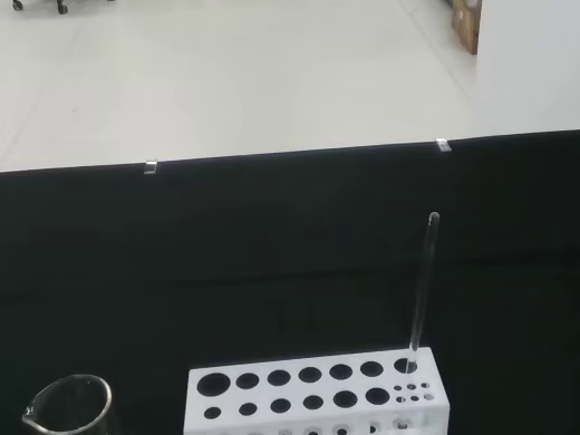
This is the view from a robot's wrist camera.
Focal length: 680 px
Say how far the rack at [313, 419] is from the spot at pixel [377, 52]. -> 3.200 metres
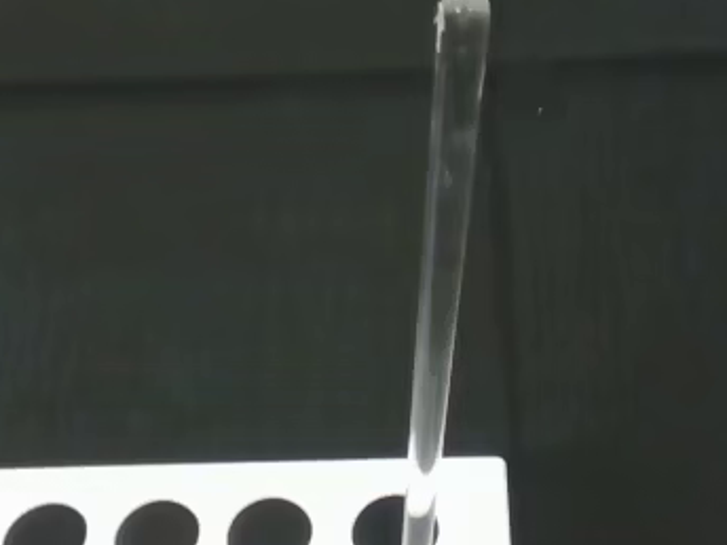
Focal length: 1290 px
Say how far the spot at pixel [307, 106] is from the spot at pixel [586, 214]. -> 0.128 metres
